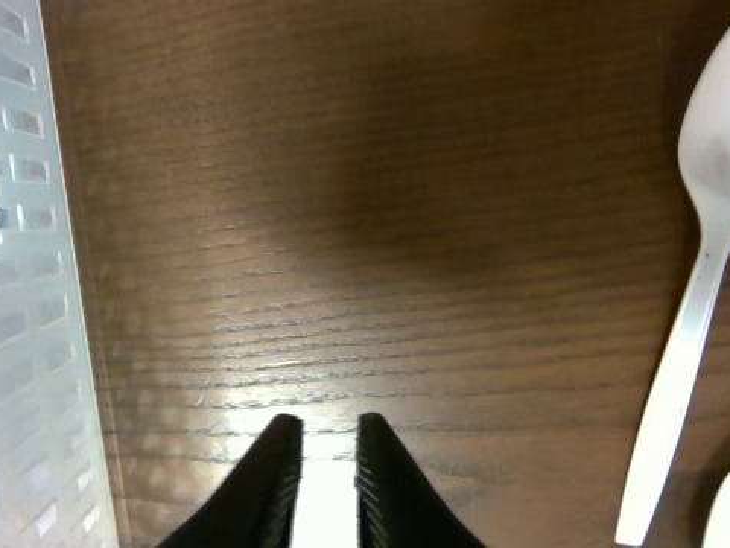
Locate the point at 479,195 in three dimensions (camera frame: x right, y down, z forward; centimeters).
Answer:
(3.4, -2.4, 15.2)

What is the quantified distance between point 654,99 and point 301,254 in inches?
4.44

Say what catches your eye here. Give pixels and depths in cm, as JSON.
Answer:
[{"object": "white spoon", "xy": [726, 181], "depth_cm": 14.3}]

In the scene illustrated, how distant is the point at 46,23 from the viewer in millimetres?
144

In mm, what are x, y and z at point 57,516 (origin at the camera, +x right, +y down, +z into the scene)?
(-86, 68, 130)

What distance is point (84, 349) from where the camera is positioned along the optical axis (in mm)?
153

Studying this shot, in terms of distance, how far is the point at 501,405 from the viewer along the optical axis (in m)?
0.161

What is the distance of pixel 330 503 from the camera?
6.53 inches

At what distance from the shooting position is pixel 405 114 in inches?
5.86

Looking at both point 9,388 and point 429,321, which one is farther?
point 429,321

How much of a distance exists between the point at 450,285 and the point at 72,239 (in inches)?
4.74

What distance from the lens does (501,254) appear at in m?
0.154

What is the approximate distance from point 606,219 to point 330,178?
84mm

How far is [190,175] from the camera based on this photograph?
0.497 ft

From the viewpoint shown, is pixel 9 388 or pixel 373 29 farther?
pixel 373 29

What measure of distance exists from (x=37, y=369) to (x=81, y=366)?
2.6 centimetres

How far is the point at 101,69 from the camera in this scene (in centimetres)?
14.7
